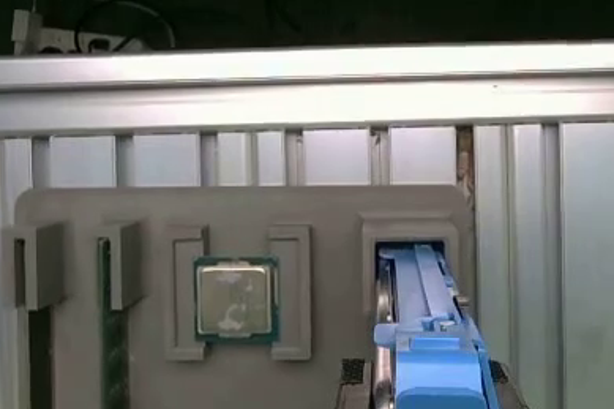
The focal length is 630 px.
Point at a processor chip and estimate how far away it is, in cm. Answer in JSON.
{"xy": [235, 299], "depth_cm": 27.2}
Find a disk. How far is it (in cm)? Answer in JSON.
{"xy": [430, 382], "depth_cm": 12.1}
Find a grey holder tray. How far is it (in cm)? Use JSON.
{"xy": [406, 209], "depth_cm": 28.4}
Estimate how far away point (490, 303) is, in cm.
29.4
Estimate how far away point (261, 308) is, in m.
0.272
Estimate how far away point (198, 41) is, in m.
1.129
